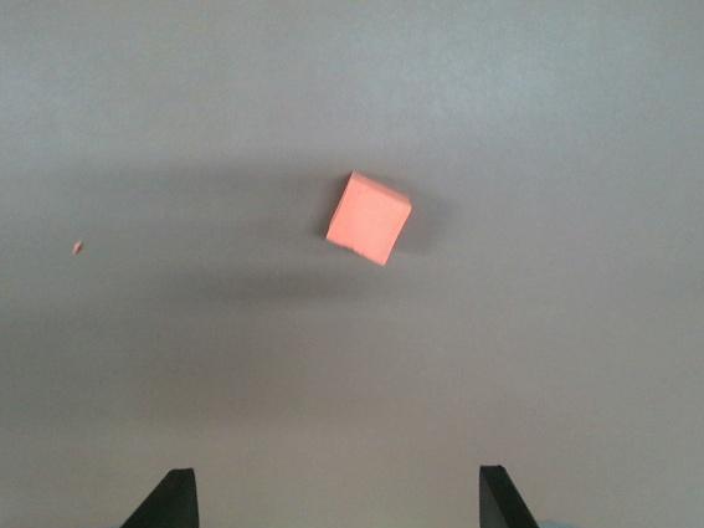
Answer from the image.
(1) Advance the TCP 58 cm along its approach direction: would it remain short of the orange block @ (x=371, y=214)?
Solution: No
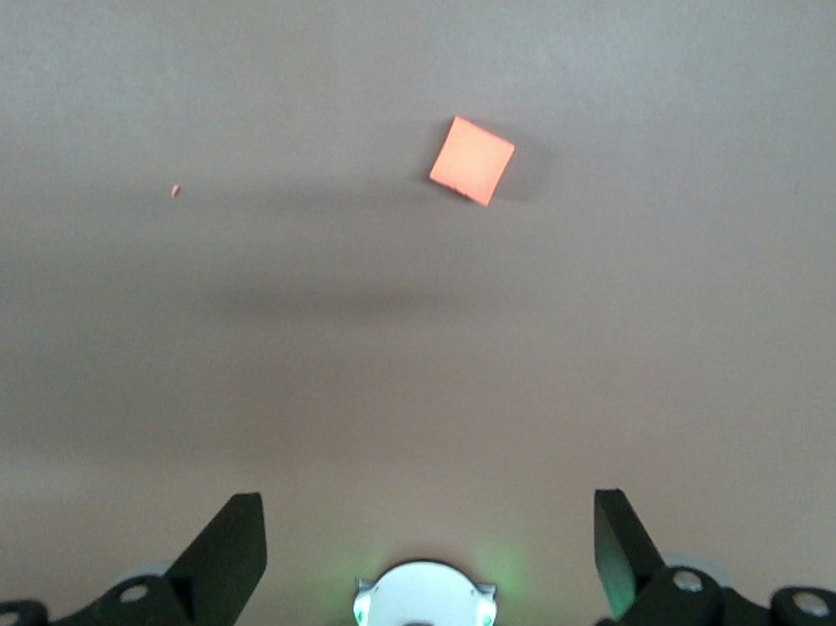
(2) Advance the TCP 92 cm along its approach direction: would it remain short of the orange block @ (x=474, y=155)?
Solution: No
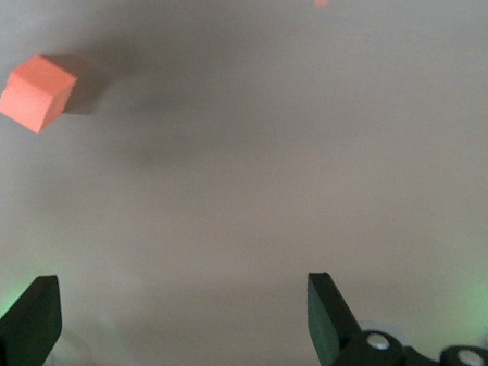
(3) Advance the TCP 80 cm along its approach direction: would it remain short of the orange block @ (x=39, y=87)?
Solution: No
